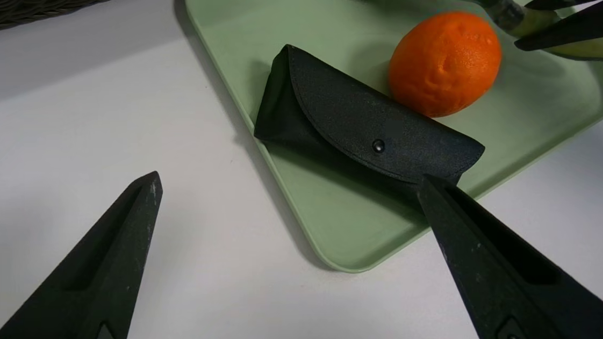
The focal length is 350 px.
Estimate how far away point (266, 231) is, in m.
0.26
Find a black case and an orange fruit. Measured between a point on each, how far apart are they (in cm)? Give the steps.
Black case: pixel (328, 117), depth ≈ 23.8 cm
Orange fruit: pixel (445, 62), depth ≈ 23.9 cm
Difference in the image plane ≈ 9.1 cm
Depth difference = 23.9 - 23.8 = 0.1 cm
Straight-line distance = sqrt(difference in the image plane^2 + depth difference^2) = sqrt(9.1^2 + 0.1^2) = 9.1 cm
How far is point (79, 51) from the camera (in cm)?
25.3
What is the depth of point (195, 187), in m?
0.25
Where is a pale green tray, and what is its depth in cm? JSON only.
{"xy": [545, 101], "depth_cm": 34.1}
